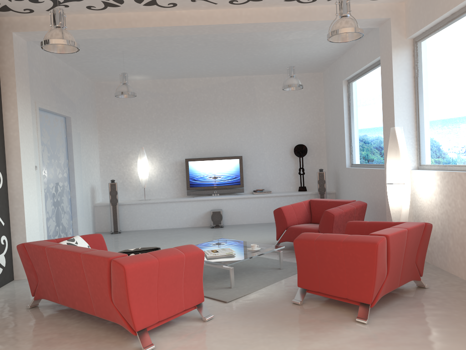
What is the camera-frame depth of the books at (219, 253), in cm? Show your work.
Opposite edges: (205, 254), (234, 250)
Real span parallel to the image plane ~ 37.1 cm
Span in pixels = sqrt((234 - 205)**2 + (254 - 250)**2) = 29 px
Focal length ~ 400 px
Depth = focal length * real span / span in pixels = 400 * 37.1 / 29 = 511.7 cm
